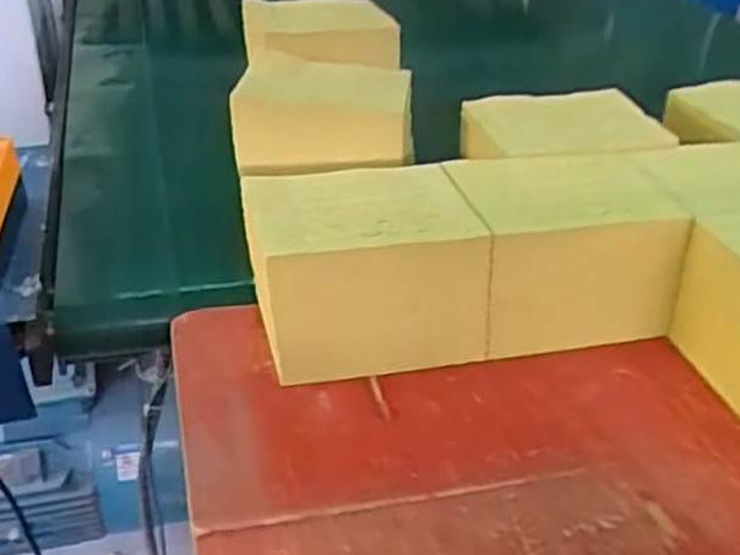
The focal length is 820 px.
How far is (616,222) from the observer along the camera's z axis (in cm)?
62.3

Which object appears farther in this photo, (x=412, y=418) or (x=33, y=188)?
(x=33, y=188)

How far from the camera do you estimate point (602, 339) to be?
66.5 centimetres

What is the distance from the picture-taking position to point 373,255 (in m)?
0.567

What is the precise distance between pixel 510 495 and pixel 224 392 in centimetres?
21.7

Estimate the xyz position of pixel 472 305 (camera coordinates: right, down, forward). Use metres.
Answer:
(0.077, 0.021, 0.617)

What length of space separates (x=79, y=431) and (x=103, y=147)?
470 mm

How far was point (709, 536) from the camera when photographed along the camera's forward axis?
51.4cm

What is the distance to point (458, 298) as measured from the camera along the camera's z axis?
61.0cm

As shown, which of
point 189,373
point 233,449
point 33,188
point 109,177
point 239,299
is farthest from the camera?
point 109,177

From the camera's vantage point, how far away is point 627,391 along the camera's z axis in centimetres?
62.7

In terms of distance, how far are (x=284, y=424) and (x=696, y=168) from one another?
16.28 inches

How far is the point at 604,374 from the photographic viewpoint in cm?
64.2

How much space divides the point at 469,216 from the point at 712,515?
261mm

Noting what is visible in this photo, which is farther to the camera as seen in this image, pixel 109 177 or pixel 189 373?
pixel 109 177

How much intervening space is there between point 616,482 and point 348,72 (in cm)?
49.7

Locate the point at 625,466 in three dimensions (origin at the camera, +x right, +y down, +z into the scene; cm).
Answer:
(17.3, 12.8, 55.6)

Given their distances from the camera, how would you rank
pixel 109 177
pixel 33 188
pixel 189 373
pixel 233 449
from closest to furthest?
1. pixel 233 449
2. pixel 189 373
3. pixel 33 188
4. pixel 109 177

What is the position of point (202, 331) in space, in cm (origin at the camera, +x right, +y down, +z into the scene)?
(-13.5, 4.3, 66.0)

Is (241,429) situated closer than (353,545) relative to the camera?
No

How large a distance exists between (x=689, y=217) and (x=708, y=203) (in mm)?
35

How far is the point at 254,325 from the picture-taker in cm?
65.3

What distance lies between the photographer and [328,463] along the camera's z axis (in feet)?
1.799
